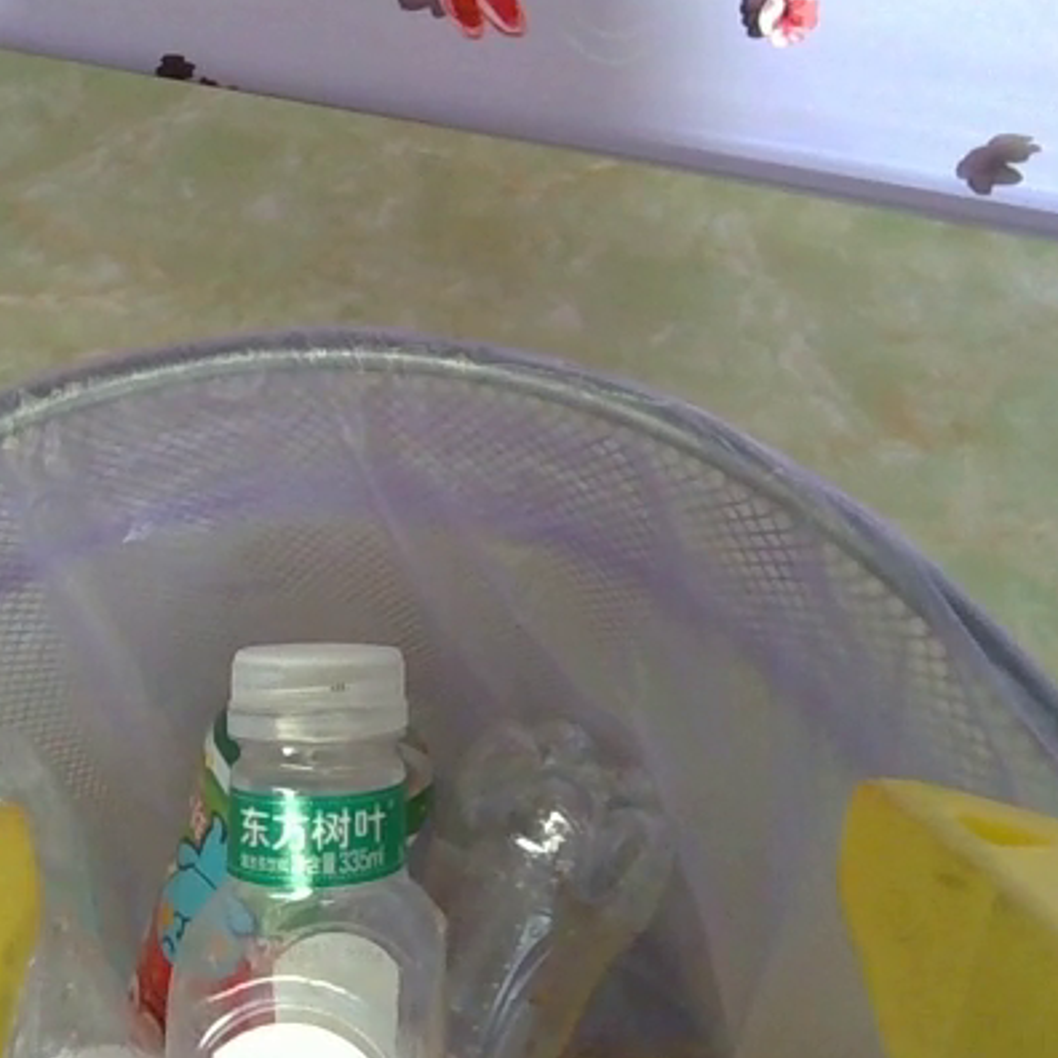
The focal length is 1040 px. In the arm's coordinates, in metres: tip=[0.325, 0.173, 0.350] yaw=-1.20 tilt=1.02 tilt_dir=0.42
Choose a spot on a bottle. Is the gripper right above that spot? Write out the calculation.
Bottle: pixel (311, 965)
Where the gripper would land: (499, 1021)
Gap right in the picture ≈ -0.036 m
Gap up in the picture ≈ 0.005 m
Picture right, in the arm's axes = (cos(yaw), sin(yaw)) = (cos(-1.20), sin(-1.20)) = (0.362, -0.932)
Picture up, in the arm's axes = (-sin(yaw), cos(yaw)) = (0.932, 0.362)
Move = gap right × picture right + gap up × picture up = -0.036 × (0.362, -0.932) + 0.005 × (0.932, 0.362) = (-0.008, 0.035) m
Goal = tip + move = (0.325, 0.173) + (-0.008, 0.035) = (0.317, 0.208) m
Length of the move = √((-0.008)² + 0.035²) = 0.036 m
Lined up (within 0.02 m)? 0.036 ≥ 0.02, so no
